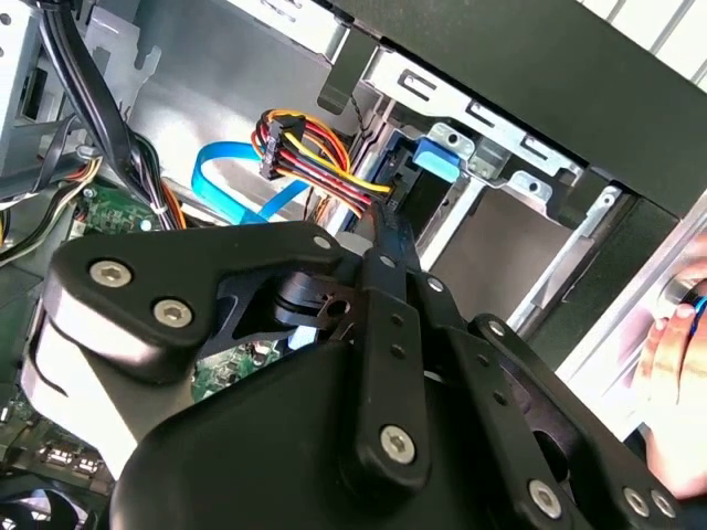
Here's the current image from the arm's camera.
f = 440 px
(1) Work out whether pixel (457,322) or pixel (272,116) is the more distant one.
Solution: pixel (272,116)
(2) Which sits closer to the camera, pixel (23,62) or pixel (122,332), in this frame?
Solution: pixel (122,332)
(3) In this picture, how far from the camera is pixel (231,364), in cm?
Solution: 35.2
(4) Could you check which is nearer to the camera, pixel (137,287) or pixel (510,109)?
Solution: pixel (137,287)
